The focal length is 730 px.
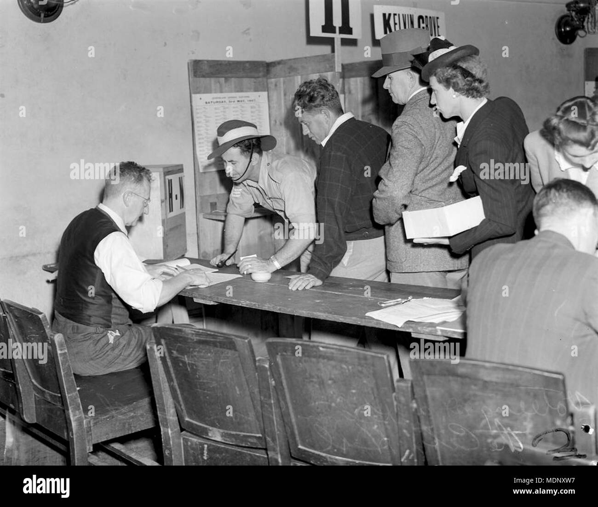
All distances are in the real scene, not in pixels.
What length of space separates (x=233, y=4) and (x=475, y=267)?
425cm

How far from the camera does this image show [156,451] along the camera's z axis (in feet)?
13.5

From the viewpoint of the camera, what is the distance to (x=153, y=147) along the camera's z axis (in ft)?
18.3

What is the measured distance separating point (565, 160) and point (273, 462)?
175 centimetres

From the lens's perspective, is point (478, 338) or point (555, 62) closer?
point (478, 338)

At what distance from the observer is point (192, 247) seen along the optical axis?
596cm

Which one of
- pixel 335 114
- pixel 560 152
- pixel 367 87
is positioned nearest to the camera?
pixel 560 152

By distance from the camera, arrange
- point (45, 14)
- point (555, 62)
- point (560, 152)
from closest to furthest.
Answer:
point (560, 152)
point (45, 14)
point (555, 62)

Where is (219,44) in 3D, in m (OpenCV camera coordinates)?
(-0.64, -1.68, 5.90)

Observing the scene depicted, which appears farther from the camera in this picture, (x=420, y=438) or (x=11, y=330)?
(x=11, y=330)

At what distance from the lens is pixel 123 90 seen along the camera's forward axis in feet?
17.6

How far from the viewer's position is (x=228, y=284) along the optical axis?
3850 millimetres

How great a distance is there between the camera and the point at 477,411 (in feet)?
6.40

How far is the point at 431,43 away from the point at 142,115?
2569 mm

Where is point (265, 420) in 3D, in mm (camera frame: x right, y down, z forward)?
(-108, 541, 2377)

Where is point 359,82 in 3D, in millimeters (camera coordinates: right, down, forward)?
(489, -1378, 5910)

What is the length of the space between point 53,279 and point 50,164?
784 millimetres

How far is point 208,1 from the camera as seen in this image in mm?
5793

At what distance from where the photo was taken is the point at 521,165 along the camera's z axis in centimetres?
326

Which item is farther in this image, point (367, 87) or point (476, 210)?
point (367, 87)

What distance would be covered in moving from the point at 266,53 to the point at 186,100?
0.88 meters

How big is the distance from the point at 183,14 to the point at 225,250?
211cm

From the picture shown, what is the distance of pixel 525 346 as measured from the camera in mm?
2172
